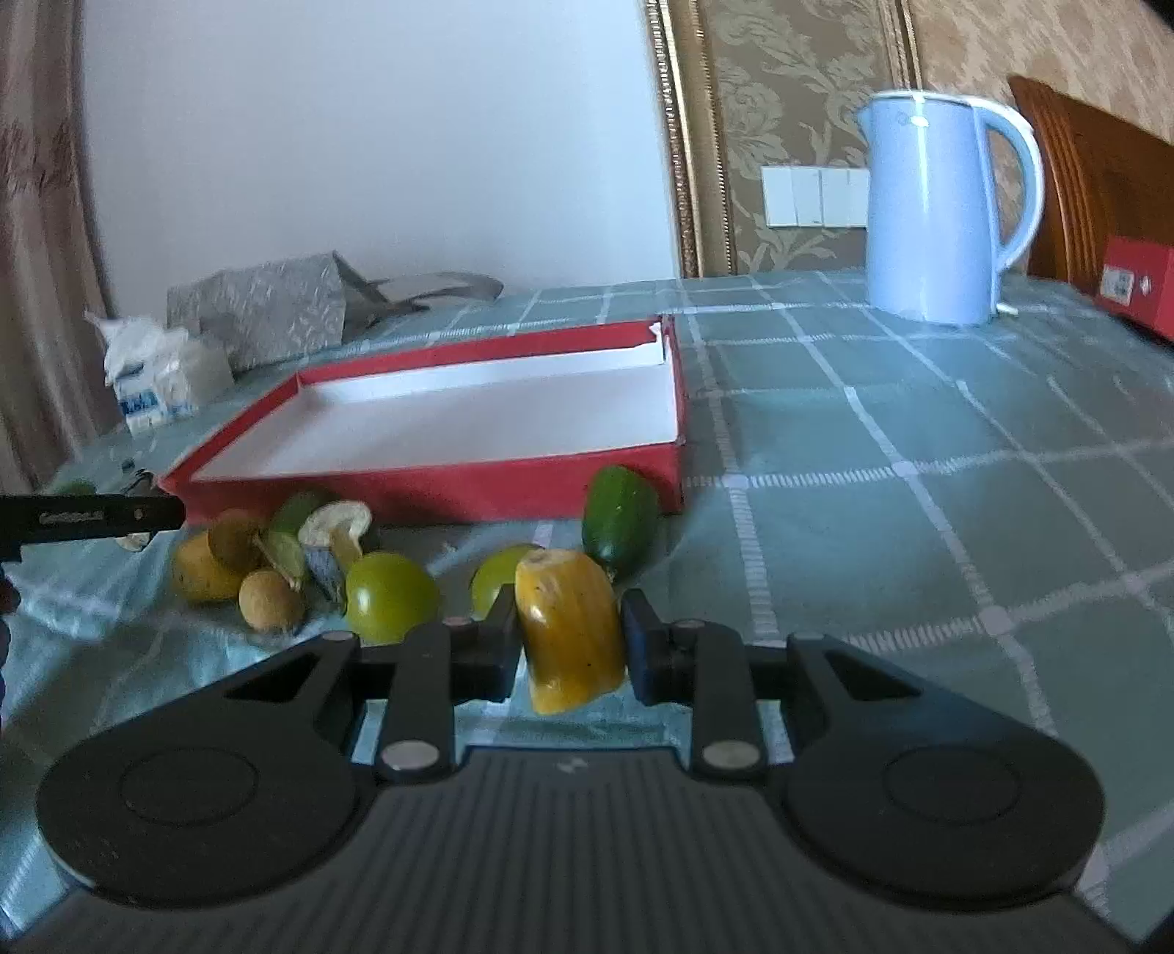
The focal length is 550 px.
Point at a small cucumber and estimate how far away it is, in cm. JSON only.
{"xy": [621, 511], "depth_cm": 20.8}
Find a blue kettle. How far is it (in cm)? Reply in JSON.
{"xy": [935, 253], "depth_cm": 41.1}
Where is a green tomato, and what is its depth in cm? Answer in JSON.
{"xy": [393, 594], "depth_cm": 18.4}
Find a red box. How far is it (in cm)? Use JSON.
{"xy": [491, 428], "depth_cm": 34.8}
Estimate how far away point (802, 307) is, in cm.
50.5
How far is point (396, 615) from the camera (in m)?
0.183
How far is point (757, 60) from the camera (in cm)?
57.7
